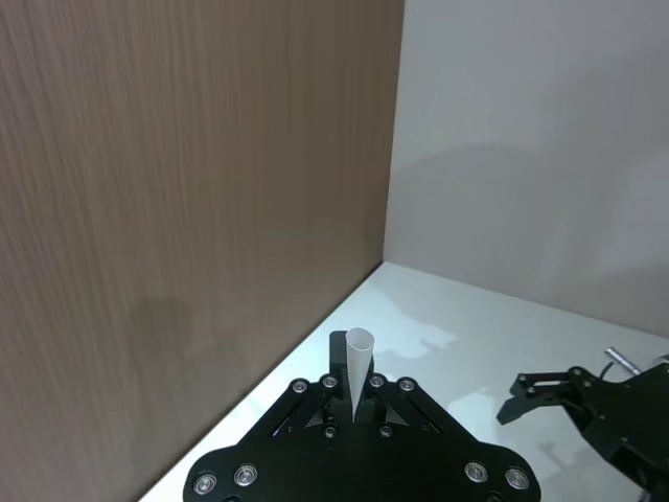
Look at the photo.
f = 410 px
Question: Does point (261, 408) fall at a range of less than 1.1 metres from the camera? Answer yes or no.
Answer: yes

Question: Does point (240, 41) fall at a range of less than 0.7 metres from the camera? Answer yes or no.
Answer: yes

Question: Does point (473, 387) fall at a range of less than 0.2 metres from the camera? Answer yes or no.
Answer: no

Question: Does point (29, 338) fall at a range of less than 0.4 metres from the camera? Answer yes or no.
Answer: yes

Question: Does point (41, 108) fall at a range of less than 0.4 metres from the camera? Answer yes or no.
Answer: yes

